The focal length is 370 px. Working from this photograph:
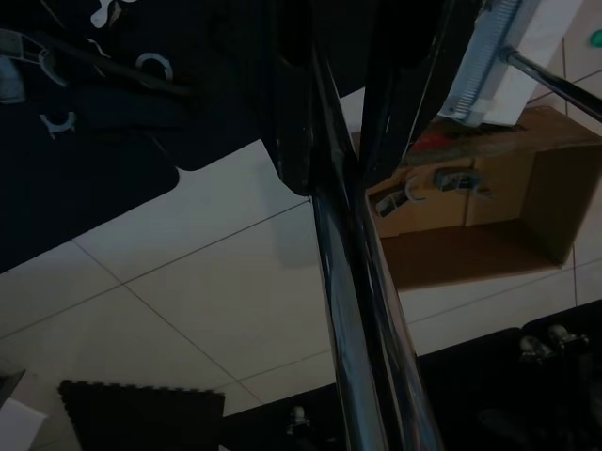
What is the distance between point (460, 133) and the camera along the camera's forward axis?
0.61 meters

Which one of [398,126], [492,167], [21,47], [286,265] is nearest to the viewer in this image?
[398,126]

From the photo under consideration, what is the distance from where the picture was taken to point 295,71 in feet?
0.20

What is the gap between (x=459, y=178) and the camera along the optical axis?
713 millimetres

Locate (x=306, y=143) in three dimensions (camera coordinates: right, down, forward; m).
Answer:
(0.001, -0.019, 0.080)

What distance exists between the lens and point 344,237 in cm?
8.6

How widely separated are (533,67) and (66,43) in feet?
2.15

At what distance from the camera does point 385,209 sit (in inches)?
28.75

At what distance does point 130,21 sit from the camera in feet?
1.80

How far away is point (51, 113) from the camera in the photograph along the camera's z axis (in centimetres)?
61.8

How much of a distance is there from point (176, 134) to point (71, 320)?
0.61 metres

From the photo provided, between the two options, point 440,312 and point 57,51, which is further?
point 440,312

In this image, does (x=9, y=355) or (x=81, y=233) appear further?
(x=9, y=355)

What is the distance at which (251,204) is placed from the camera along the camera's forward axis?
2.516ft

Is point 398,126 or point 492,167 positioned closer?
point 398,126

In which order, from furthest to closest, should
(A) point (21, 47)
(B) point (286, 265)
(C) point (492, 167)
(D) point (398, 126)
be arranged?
(B) point (286, 265) → (C) point (492, 167) → (A) point (21, 47) → (D) point (398, 126)

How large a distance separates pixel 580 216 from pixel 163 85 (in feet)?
2.38

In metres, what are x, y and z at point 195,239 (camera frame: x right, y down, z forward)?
(-0.233, 0.018, 0.812)

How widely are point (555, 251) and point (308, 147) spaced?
30.95 inches

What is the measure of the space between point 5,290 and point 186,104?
66.4cm

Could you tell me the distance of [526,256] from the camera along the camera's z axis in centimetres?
72.4

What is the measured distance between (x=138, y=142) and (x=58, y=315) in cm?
55.4

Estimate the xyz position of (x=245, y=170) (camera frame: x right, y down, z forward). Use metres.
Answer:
(-0.109, -0.116, 0.718)
